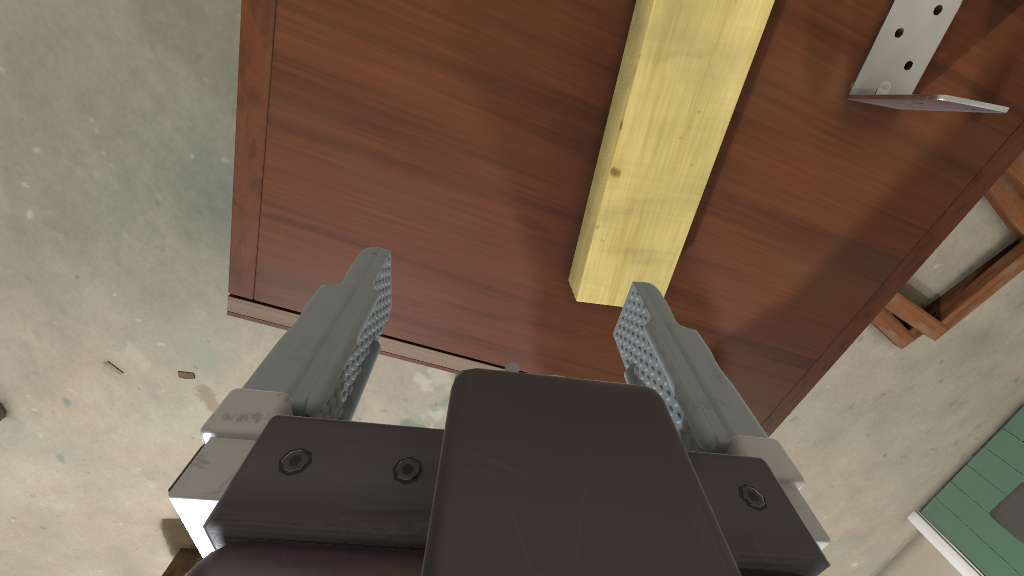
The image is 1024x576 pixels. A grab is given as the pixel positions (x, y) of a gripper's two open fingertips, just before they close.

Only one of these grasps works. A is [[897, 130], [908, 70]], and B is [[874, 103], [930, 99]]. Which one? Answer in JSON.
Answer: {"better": "A", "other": "finger_hits_object"}

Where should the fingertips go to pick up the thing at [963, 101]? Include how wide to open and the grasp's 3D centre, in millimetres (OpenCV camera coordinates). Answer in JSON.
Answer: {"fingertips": [[901, 127], [931, 77]], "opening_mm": 26, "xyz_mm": [229, -105, 219]}

